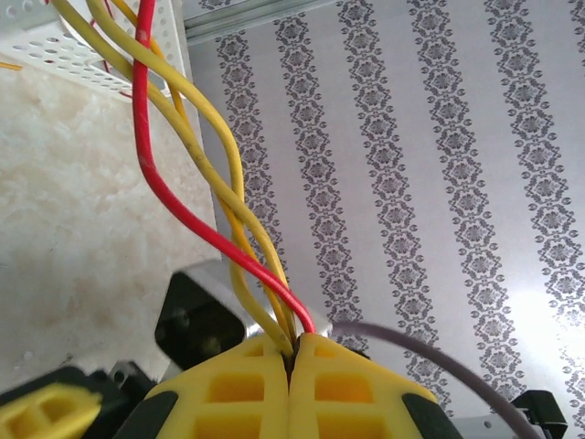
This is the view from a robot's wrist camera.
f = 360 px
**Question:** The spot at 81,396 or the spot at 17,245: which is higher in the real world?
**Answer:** the spot at 81,396

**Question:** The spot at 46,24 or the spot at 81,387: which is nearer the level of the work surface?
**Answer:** the spot at 46,24

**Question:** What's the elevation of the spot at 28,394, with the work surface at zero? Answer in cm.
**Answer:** 13.3 cm

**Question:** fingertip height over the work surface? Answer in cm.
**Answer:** 23.4 cm

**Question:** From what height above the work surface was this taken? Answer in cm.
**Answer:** 25.7 cm

